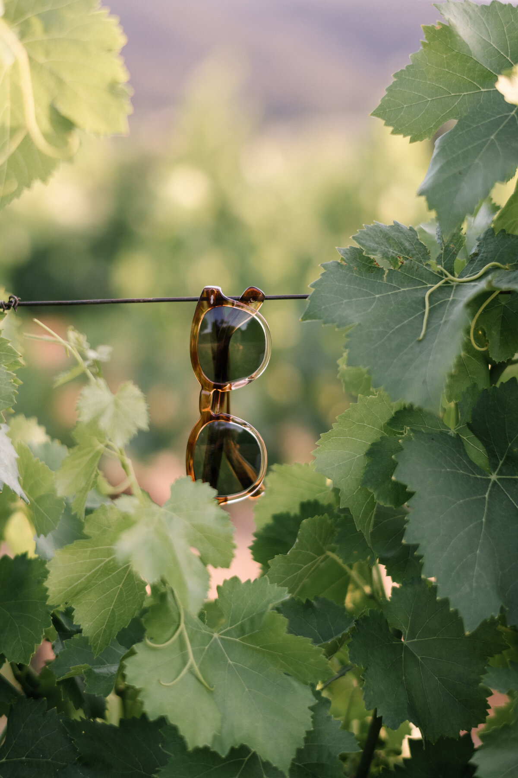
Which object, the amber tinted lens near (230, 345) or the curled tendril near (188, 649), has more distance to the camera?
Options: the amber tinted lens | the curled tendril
the amber tinted lens
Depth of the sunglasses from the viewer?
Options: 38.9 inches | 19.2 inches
19.2 inches
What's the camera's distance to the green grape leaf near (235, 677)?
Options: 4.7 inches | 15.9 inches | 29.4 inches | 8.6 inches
15.9 inches
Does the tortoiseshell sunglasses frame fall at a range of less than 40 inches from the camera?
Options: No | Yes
Yes
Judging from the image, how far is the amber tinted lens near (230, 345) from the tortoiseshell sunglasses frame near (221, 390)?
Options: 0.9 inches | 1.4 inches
1.4 inches
